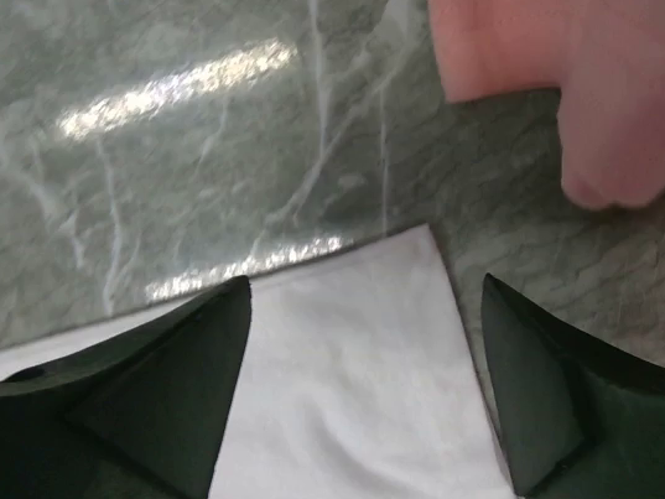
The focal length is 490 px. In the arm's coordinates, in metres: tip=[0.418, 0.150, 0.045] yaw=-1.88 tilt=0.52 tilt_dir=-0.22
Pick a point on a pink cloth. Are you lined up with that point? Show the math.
Pink cloth: at (645, 25)
Where the gripper would land: (371, 252)
Offset right in the image ≈ 0.053 m
Offset up in the image ≈ 0.073 m
Image right, in the arm's axes = (cos(yaw), sin(yaw)) = (cos(-1.88), sin(-1.88)) = (-0.304, -0.953)
Image up, in the arm's axes = (-sin(yaw), cos(yaw)) = (0.953, -0.304)
Move = offset right × image right + offset up × image up = 0.053 × (-0.304, -0.953) + 0.073 × (0.953, -0.304) = (0.053, -0.073) m
Goal = tip + move = (0.418, 0.150) + (0.053, -0.073) = (0.471, 0.077) m
Distance to move = √(0.053² + (-0.073)²) = 0.090 m
Lined up (within 0.02 m)? 0.090 ≥ 0.02, so no
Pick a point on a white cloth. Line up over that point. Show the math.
White cloth: at (359, 430)
Where the gripper would land: (371, 252)
Offset right in the image ≈ -0.006 m
Offset up in the image ≈ -0.084 m
Image right, in the arm's axes = (cos(yaw), sin(yaw)) = (cos(-1.88), sin(-1.88)) = (-0.304, -0.953)
Image up, in the arm's axes = (-sin(yaw), cos(yaw)) = (0.953, -0.304)
Move = offset right × image right + offset up × image up = -0.006 × (-0.304, -0.953) + (-0.084) × (0.953, -0.304) = (-0.078, 0.031) m
Goal = tip + move = (0.418, 0.150) + (-0.078, 0.031) = (0.340, 0.181) m
Distance to move = √((-0.078)² + 0.031²) = 0.084 m
Lined up before moving (within 0.02 m)? 0.084 ≥ 0.02, so no
